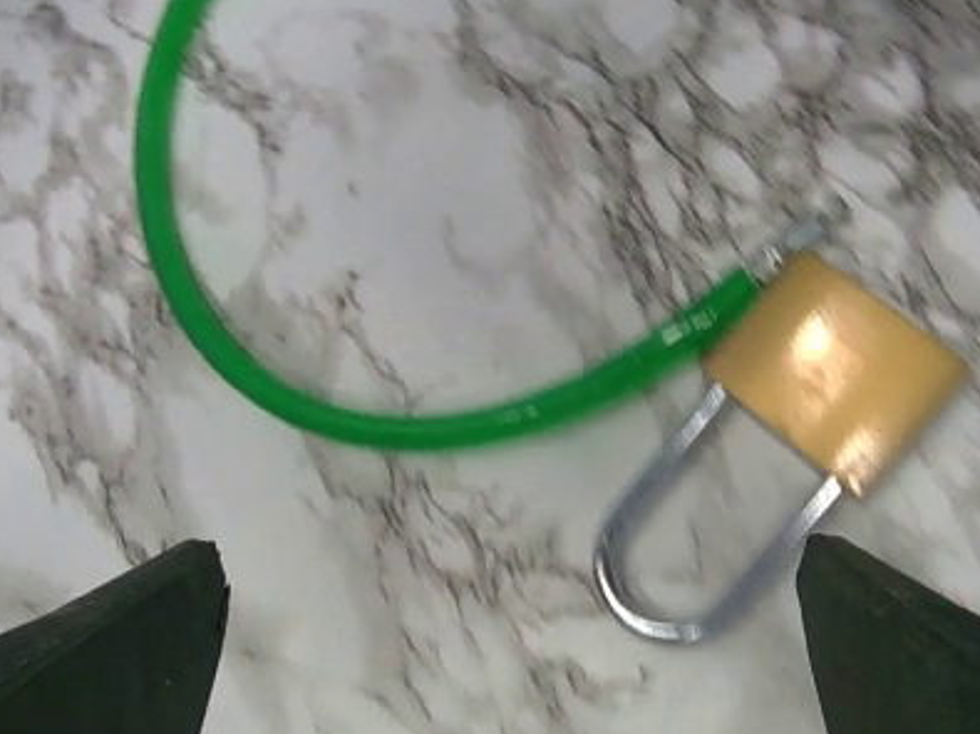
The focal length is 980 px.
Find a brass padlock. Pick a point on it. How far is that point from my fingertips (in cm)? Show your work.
Where the fingertips would meet: pixel (509, 563), depth ≈ 14.9 cm
Brass padlock: pixel (822, 360), depth ≈ 26.2 cm
Ahead = object depth - fingertip depth = 26.2 - 14.9 = 11.3 cm
Right of the fingertips ≈ 7.9 cm
Down from the fingertips ≈ -3.9 cm
Distance = √(ahead² + right² + down²) = √(11.3² + 7.9² + (-3.9)²) = 14.3 cm
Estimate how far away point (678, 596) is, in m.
0.283
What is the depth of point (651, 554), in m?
0.287
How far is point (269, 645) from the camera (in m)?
0.329
